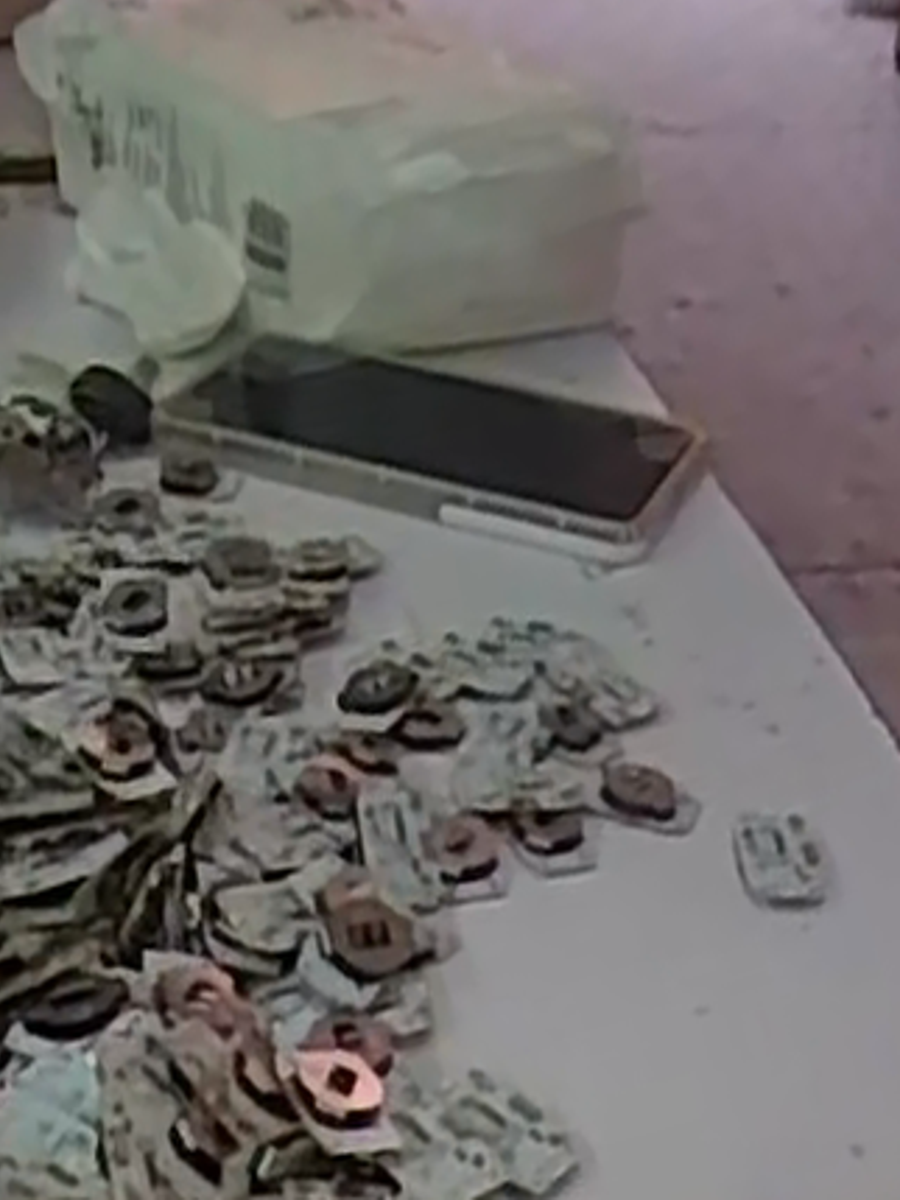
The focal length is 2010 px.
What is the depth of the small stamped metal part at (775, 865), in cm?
46.8
